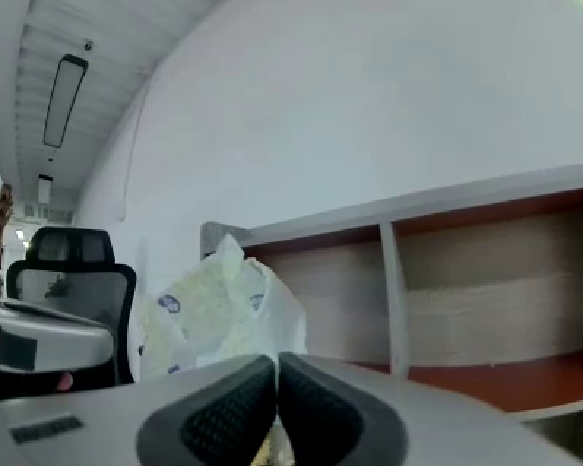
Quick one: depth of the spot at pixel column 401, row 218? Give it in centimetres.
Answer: 21 centimetres.
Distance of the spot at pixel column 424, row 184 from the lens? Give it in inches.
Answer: 12 inches.
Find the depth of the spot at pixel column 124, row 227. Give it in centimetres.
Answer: 96 centimetres.
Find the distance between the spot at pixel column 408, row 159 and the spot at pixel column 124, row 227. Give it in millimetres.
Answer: 1228 millimetres.
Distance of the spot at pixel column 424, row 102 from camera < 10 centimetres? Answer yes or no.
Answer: No.
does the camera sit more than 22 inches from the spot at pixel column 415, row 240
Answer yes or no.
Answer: No.
